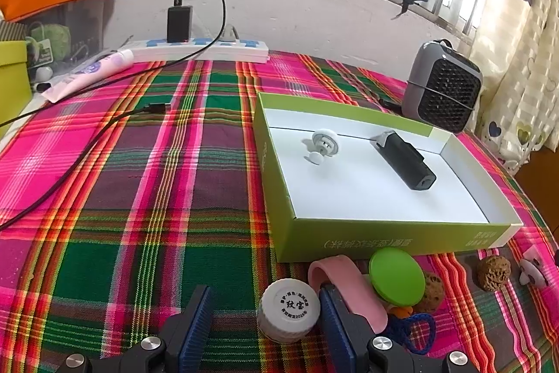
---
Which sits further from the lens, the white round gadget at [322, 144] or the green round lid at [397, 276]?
white round gadget
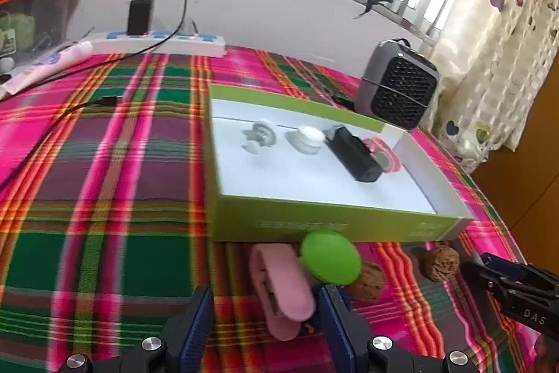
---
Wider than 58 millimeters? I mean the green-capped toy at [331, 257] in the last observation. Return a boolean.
False
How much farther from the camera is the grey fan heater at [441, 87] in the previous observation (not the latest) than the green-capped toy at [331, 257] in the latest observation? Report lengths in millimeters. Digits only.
138
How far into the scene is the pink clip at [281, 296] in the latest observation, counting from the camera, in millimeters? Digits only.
115
